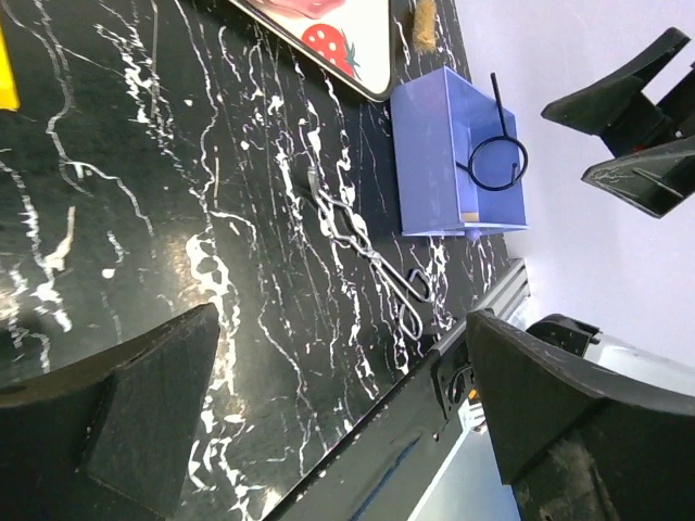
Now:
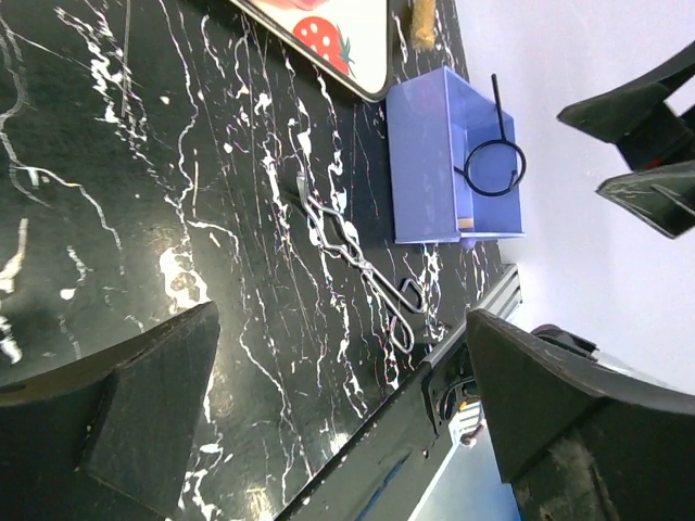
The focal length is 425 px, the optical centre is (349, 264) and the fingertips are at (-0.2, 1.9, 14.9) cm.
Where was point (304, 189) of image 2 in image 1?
[314, 183]
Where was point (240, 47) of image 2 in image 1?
[254, 53]
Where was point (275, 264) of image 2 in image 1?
[289, 252]
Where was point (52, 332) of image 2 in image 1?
[96, 306]
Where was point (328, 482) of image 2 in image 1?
[343, 458]
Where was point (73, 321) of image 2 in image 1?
[113, 298]
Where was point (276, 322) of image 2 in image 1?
[291, 306]
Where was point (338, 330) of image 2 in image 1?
[349, 315]
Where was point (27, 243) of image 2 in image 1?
[75, 228]
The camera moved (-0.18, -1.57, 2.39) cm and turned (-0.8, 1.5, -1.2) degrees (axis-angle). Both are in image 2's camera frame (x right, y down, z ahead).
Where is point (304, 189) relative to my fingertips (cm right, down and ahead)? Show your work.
Match in image 1: (314, 183)
Lens distortion: small
With the camera's turn undone = (314, 183) rotated by (0.8, -1.5, 1.2) degrees = (304, 176)
Disparity in y = 176 - 189 = -13 px
Pixels from centre = 176 - 264 = -88 px
Depth = (focal length × move down - pixels from centre × move ahead) / disparity = (425 × (-1.57) - (-88) × 2.39) / (-13) = (-667.25 - (-210.32)) / (-13) = -456.93 / (-13) = 35.1 cm
Right of the camera = (x - centre x) × depth / focal length = (304 - 349) × 35.1 / 425 = -3.7 cm
Down from the camera = (y - centre y) × depth / focal length = (189 - 264) × 35.1 / 425 = -6.2 cm
Offset = (right, down, depth) - fingertips = (-3.7, -6.2, 35.1) - (-0.2, 1.9, 14.9) = (-3.5, -8.1, 20.2) cm
If I closed now, would that point be between the fingertips? no
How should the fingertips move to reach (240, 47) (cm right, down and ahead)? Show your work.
Match in image 1: (254, 53)
Lens distortion: small
With the camera's turn undone = (254, 53) rotated by (0.8, -1.5, 1.2) degrees = (246, 42)
Disparity in x = 246 - 240 = 6 px, too small to triangulate
Depth by eye ≈ 30.2 cm
Right of the camera ≈ -7.8 cm
Down from the camera ≈ -15.6 cm
Offset = (right, down, depth) - fingertips = (-7.8, -15.6, 30.2) - (-0.2, 1.9, 14.9) = (-7.6, -17.5, 15.3) cm
If I closed now, would that point be between the fingertips? no
